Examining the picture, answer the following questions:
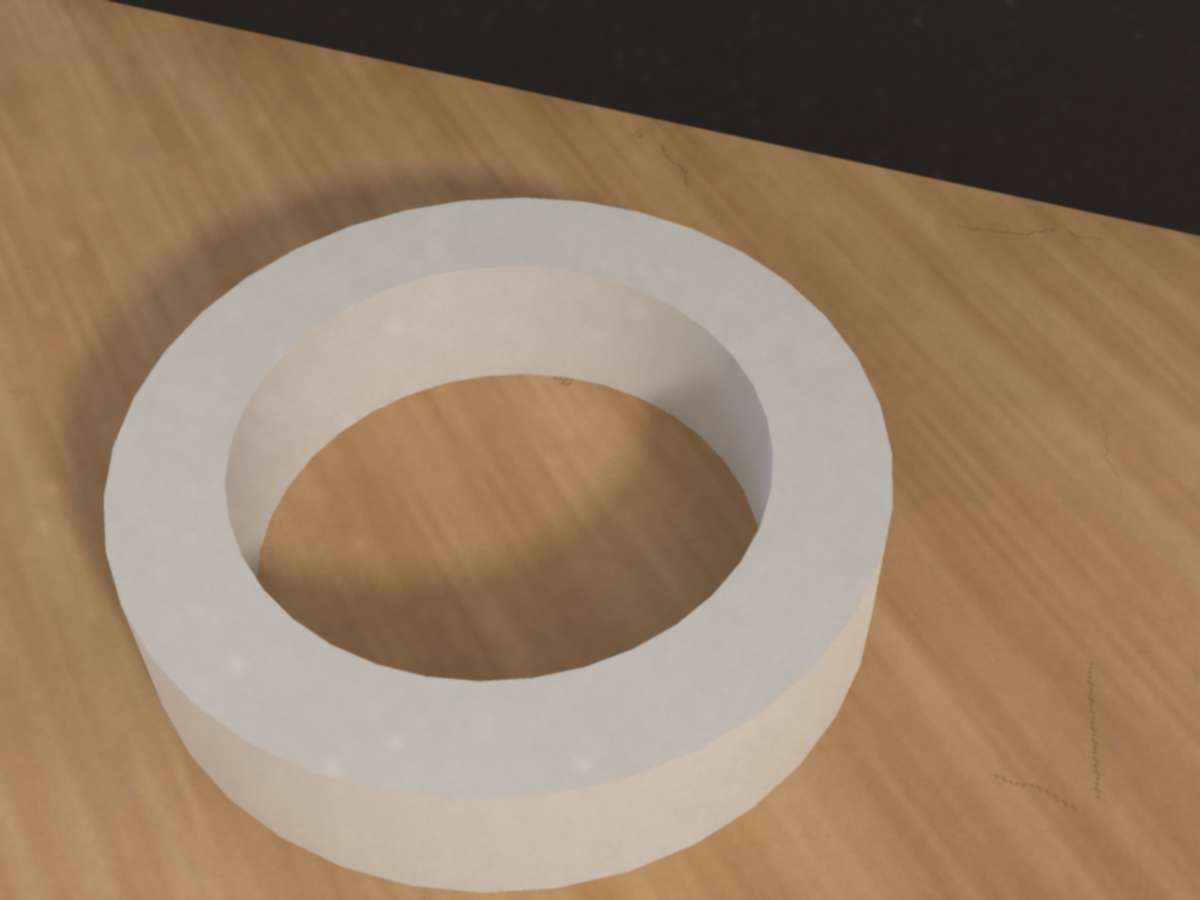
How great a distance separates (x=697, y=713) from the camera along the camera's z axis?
194mm

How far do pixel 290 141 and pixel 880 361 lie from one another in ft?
0.403

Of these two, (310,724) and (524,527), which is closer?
(310,724)

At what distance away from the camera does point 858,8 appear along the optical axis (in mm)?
277

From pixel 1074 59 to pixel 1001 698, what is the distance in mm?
113

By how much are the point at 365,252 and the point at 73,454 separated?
5.7 cm

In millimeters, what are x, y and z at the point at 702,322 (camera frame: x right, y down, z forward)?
(15, -19, 238)

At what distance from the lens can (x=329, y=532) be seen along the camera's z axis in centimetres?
24.4

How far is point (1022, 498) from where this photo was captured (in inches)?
9.68

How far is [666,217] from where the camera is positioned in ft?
0.954

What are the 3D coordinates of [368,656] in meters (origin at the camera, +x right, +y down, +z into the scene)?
(-0.033, 0.030, 0.229)

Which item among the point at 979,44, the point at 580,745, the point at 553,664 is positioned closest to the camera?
the point at 580,745

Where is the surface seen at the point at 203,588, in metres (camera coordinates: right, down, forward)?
(-0.052, 0.018, 0.207)

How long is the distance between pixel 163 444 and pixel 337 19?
0.426ft

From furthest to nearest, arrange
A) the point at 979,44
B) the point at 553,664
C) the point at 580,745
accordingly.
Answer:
the point at 979,44 > the point at 553,664 > the point at 580,745

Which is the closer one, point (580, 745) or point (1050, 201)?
point (580, 745)

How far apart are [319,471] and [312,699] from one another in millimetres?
63

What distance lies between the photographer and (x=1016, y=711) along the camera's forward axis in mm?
221

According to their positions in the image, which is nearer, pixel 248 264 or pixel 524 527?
pixel 524 527

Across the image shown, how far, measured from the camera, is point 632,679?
0.646 feet

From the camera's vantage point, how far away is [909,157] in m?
0.295

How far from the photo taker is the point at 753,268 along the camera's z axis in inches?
9.69

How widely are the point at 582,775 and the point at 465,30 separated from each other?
0.174 meters
